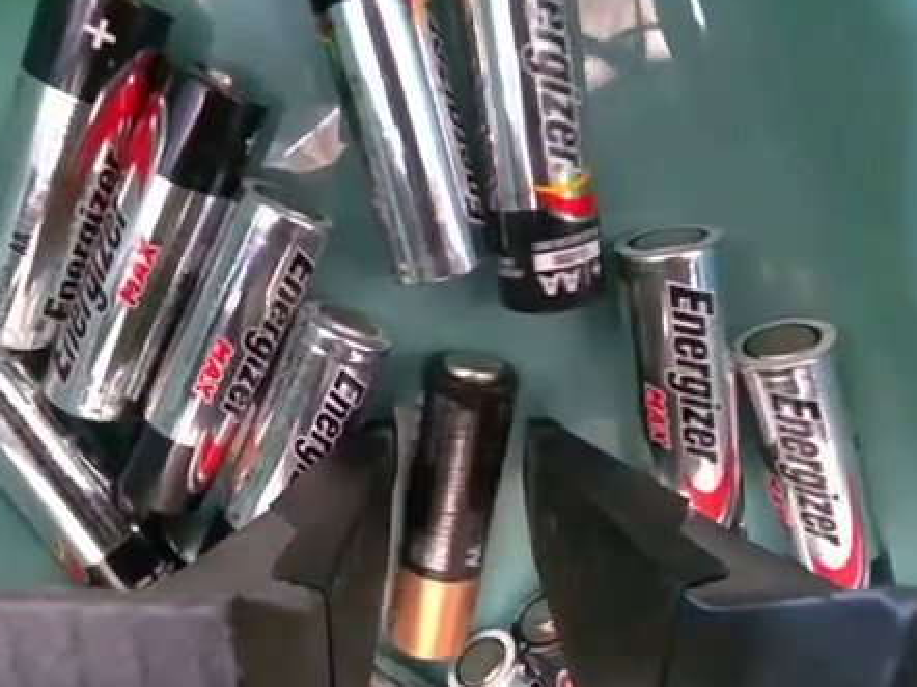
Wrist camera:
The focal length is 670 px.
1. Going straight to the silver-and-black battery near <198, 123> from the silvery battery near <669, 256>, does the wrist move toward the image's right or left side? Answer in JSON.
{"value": "left"}
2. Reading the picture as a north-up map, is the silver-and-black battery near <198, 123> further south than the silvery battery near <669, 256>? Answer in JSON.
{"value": "no"}
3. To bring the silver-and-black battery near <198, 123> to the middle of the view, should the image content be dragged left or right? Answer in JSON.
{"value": "right"}
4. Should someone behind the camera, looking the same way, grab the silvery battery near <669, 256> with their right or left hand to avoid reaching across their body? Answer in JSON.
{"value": "right"}
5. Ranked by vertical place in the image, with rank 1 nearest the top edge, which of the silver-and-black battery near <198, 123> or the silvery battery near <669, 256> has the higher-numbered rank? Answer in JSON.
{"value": "the silvery battery"}
